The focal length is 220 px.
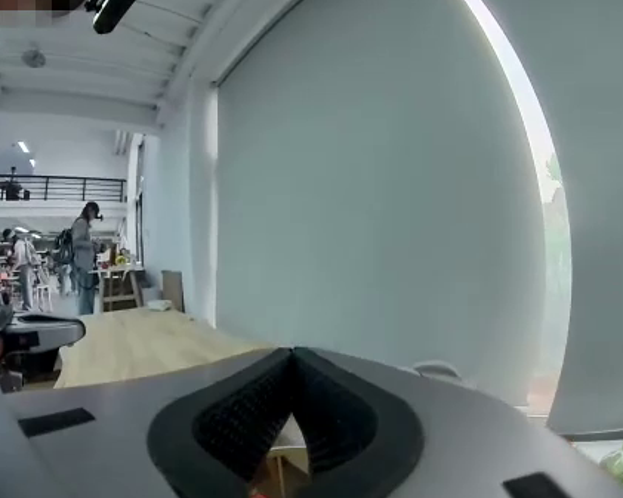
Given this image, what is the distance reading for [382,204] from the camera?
2.453ft

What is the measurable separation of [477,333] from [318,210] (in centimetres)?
71.4

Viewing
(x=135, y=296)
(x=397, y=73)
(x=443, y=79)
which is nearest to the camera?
(x=443, y=79)

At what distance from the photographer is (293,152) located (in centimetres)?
99.2

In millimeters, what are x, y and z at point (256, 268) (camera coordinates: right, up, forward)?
(-307, -110, 1229)

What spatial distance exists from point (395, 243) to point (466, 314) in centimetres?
31.3

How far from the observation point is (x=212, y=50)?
3.968ft

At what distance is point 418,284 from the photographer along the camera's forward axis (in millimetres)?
691

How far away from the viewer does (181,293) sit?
1.653 metres

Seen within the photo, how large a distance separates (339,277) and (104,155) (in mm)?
4336

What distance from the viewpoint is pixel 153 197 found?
2306 mm

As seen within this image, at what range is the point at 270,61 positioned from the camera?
3.477 feet

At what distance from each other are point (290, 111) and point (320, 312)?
37.91 inches

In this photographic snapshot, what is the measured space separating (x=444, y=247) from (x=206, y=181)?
1508 millimetres

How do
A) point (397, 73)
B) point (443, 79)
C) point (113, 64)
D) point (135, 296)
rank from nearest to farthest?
point (443, 79) → point (397, 73) → point (113, 64) → point (135, 296)

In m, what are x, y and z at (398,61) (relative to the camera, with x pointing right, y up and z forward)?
(0.327, 0.662, 0.629)

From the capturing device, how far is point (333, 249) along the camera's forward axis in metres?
0.890

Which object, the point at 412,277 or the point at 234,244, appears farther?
the point at 234,244

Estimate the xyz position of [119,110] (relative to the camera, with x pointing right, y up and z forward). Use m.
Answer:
(-2.071, 1.515, 1.660)

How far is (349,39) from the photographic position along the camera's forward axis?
730mm

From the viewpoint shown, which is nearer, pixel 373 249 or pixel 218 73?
pixel 373 249

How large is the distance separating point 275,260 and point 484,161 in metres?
0.946
